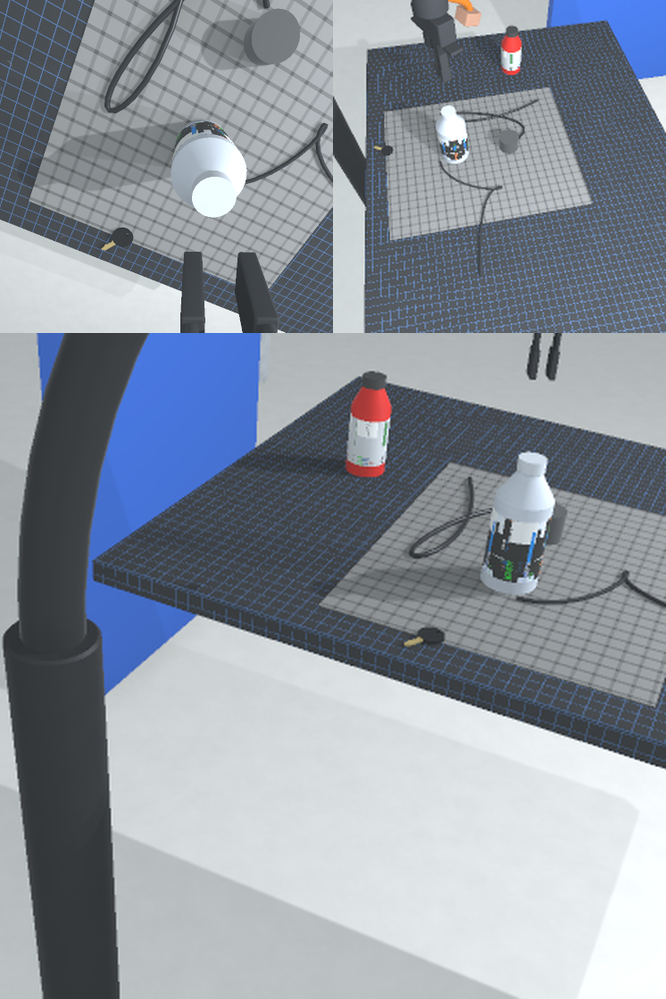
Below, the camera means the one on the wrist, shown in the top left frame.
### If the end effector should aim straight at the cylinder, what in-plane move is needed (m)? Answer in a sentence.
Along its own axes, the gripper should go toward the cylinder by 0.063 meters right and 0.101 meters up.

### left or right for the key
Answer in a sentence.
To bring the tool in line with the key, nudge it left.

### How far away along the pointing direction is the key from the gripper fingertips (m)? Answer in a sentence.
To be level with the key, the gripper must still advance 0.223 meters.

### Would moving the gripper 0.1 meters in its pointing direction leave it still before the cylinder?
Yes.

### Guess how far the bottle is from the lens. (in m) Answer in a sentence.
The depth of the bottle is 0.193 meters.

